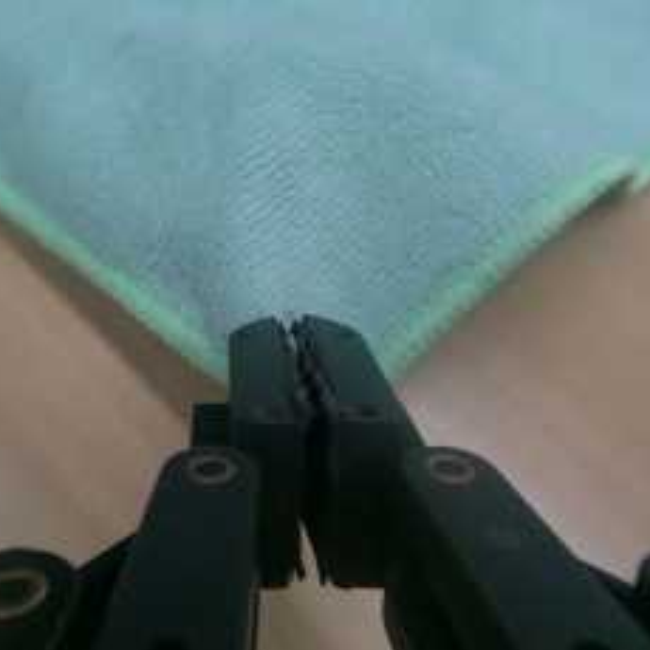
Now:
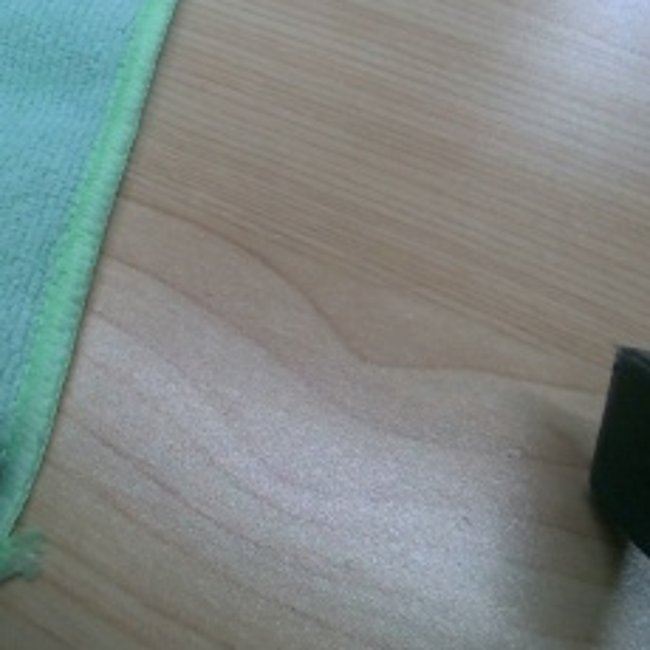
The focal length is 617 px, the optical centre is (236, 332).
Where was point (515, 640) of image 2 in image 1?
out of view
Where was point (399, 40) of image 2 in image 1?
out of view
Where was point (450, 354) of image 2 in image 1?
out of view
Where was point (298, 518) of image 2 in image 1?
out of view
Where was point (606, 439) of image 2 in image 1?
on the gripper
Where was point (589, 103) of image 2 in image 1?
out of view
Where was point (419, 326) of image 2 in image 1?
out of view
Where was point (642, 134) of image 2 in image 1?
out of view
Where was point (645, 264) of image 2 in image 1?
out of view
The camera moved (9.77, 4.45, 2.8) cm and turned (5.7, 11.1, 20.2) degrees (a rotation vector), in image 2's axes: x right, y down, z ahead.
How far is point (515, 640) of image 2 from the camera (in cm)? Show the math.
Same point in image 1: out of view, so can't triangulate
Estimated depth ~ 8.6 cm
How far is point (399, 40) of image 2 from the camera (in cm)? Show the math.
Same point in image 1: out of view, so can't triangulate
Estimated depth ~ 14.1 cm
